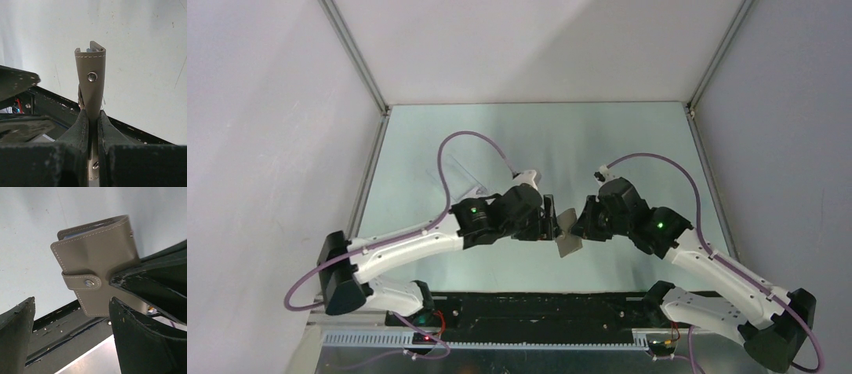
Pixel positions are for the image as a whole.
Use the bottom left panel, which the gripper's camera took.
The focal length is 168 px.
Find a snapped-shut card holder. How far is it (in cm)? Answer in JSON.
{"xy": [98, 257], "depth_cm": 16.1}
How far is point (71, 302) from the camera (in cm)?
35.7
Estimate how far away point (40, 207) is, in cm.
28.6
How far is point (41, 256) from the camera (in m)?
0.30
